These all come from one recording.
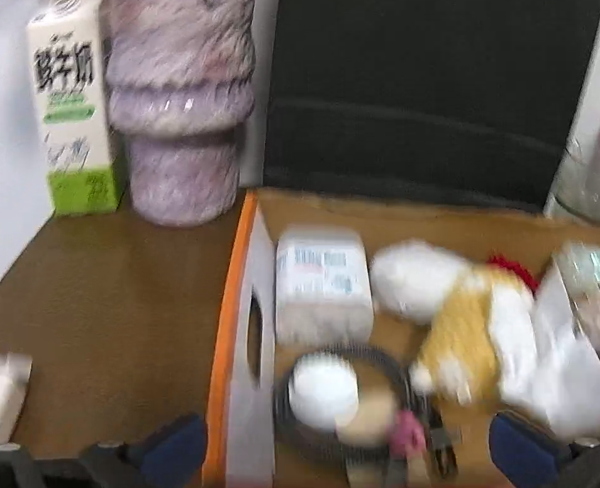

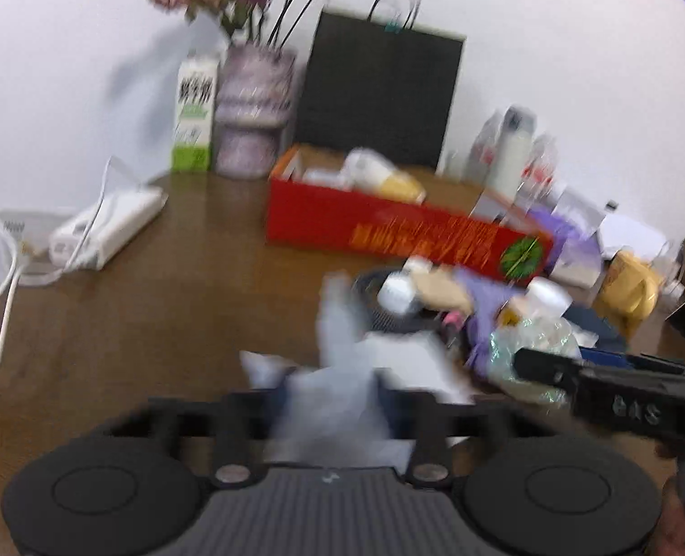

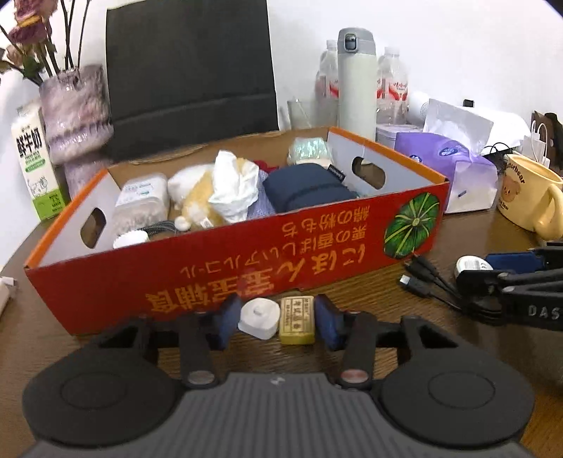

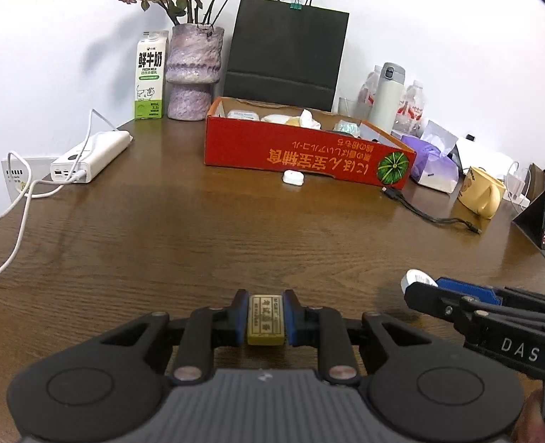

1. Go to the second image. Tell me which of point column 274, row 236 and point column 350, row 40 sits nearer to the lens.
point column 274, row 236
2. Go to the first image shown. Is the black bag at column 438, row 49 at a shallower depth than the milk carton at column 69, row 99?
yes
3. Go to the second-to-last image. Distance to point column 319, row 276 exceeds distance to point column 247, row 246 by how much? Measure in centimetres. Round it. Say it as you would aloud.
three centimetres
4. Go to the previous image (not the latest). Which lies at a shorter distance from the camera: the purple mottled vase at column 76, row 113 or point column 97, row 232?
point column 97, row 232
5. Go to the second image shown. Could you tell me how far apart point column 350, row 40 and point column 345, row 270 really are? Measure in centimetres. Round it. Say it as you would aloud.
forty-two centimetres
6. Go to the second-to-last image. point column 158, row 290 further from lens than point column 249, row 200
no
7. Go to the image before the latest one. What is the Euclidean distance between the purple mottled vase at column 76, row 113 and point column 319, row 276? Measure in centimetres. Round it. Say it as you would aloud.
forty-one centimetres
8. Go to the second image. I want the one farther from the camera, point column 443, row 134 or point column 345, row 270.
point column 443, row 134
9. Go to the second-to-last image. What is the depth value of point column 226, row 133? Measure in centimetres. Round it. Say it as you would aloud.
thirty-seven centimetres
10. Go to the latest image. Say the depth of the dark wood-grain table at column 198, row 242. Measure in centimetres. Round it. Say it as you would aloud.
twenty-two centimetres
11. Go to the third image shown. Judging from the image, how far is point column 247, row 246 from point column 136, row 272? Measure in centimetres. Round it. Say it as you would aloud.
seven centimetres
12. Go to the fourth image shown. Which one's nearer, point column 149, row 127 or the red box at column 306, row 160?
the red box at column 306, row 160
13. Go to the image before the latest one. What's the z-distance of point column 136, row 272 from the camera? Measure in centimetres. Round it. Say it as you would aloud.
fourteen centimetres
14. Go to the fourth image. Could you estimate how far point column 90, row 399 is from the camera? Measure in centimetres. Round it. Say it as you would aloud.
four centimetres
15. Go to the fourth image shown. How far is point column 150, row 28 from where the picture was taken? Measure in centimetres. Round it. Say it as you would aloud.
fifty-three centimetres
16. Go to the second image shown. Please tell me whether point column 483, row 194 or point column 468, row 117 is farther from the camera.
point column 468, row 117
